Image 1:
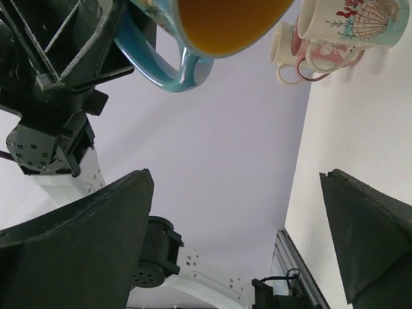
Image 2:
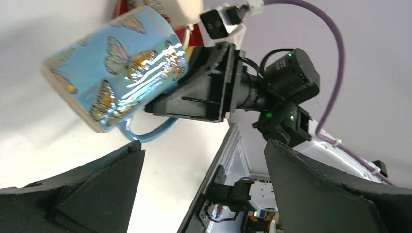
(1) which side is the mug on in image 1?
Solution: right
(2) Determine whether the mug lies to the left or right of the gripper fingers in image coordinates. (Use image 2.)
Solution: left
